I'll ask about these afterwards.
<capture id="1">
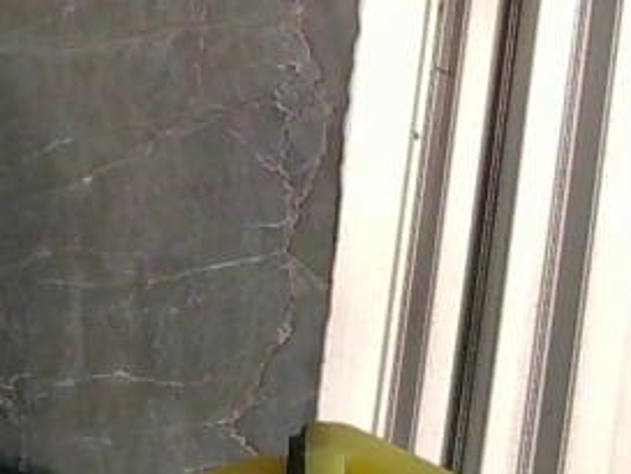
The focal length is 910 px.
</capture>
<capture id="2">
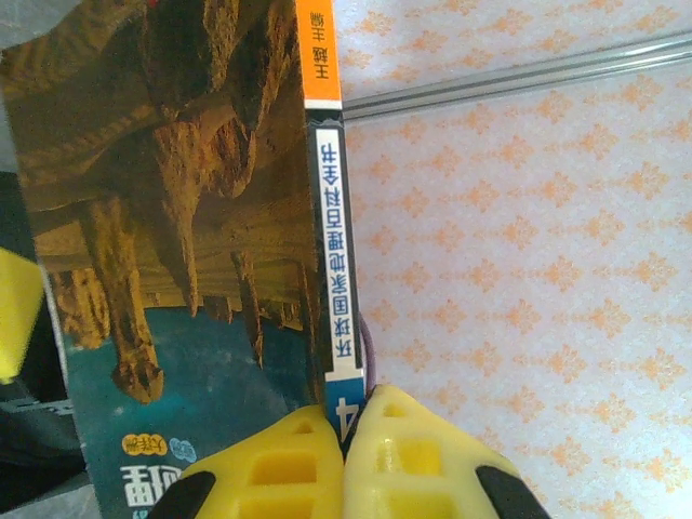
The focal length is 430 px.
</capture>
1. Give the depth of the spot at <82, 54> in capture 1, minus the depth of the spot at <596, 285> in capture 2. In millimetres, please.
-471 mm
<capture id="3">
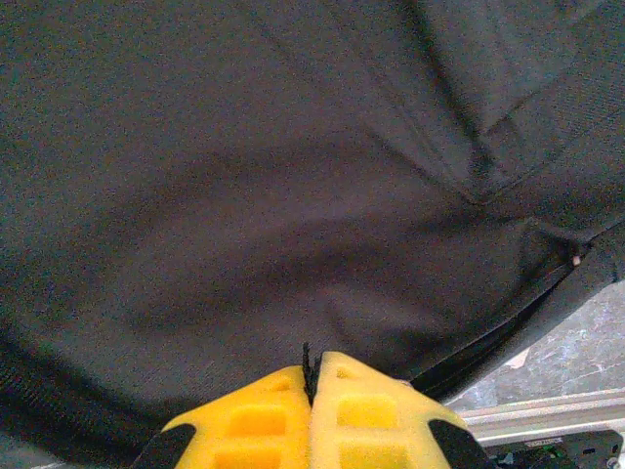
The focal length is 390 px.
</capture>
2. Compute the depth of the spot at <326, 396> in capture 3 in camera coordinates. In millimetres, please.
around 71 mm
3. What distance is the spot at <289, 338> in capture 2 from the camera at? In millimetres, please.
around 117 mm
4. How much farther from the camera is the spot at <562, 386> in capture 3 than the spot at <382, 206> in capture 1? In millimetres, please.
184 mm
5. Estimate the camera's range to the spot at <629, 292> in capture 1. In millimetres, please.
around 202 mm
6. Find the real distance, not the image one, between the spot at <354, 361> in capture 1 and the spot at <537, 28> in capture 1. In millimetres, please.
around 83 mm
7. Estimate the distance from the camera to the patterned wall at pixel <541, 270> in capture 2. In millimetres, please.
around 699 mm
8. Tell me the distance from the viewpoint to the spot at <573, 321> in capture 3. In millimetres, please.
around 365 mm
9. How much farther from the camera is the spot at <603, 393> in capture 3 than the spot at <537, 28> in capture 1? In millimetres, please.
203 mm
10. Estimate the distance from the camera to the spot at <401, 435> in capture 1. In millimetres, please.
around 206 mm
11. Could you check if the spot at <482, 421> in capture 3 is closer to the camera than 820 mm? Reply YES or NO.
YES
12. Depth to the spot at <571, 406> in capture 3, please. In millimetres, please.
around 394 mm
